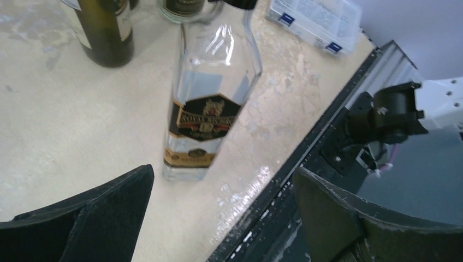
Input: What's the approach distance from the fingertips to the label near (205,117)? I need it in mm.
Output: Approx. 71 mm.
Input: Left/right offset of the label near (205,117) with respect to the end effector? I need it in mm.
Output: Left: 19 mm.
Input: how far from the wine bottle near (216,60) are the gripper tips right now
I need it in mm.
Output: Approx. 80 mm.
